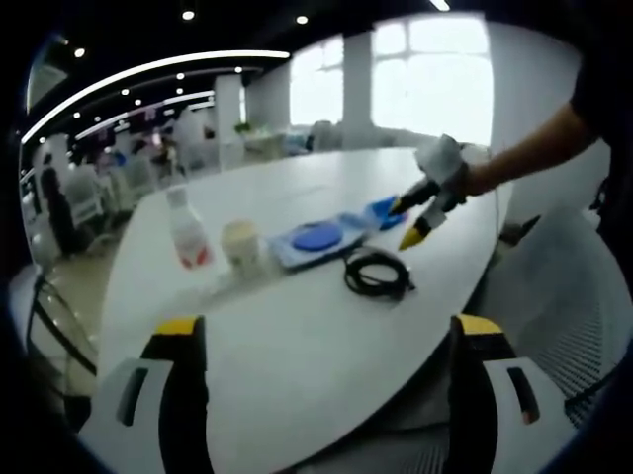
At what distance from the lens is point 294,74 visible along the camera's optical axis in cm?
367.9

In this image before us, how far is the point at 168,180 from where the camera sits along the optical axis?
181.5 centimetres

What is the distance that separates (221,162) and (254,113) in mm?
4167

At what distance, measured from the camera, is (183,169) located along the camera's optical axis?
5.952ft

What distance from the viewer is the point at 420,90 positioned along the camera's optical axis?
2.019 metres

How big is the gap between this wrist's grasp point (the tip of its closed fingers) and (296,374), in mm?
135

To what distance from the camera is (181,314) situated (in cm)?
25.1

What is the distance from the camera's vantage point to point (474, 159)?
10.64 inches

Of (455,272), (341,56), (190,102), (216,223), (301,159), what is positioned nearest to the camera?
(455,272)

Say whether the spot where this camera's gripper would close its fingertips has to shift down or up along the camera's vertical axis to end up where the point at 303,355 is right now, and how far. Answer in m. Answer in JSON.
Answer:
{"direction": "down", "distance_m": 0.096}

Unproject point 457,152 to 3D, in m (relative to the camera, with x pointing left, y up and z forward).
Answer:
(-0.200, 0.120, 0.255)

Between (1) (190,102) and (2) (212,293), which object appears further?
(1) (190,102)

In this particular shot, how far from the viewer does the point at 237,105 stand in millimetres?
4568

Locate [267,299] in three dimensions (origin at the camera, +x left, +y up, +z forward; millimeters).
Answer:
(86, -102, 297)

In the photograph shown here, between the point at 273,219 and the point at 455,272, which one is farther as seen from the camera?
the point at 273,219

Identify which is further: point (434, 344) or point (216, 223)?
point (216, 223)

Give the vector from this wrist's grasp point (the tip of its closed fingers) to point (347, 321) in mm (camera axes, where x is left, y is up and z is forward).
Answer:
(-33, -70, 141)

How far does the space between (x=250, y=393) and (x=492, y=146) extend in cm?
265.1

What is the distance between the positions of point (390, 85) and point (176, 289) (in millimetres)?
3149

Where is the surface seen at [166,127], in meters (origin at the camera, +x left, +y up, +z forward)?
(2.243, 1.478, 2.072)

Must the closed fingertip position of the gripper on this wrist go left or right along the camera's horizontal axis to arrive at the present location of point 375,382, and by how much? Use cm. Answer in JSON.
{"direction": "right", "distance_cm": 5.9}

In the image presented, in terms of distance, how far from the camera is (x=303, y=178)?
846 mm

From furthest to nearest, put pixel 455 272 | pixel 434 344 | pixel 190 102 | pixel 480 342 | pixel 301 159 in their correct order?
pixel 190 102, pixel 301 159, pixel 455 272, pixel 434 344, pixel 480 342

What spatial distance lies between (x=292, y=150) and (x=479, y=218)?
281.0cm

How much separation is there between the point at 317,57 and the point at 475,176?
4.360 m

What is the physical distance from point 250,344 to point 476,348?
0.812 ft

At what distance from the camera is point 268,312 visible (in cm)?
27.5
